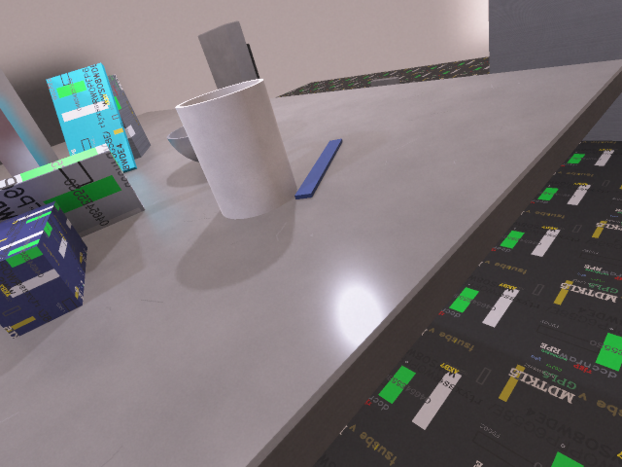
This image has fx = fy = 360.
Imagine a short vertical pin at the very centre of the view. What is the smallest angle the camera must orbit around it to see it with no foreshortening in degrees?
29°

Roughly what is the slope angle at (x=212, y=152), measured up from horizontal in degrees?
90°

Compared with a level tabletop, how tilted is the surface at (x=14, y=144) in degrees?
90°

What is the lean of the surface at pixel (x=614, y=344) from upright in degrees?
90°

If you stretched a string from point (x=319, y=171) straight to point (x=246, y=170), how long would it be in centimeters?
8 centimeters

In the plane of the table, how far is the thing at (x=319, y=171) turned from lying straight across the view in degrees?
75°

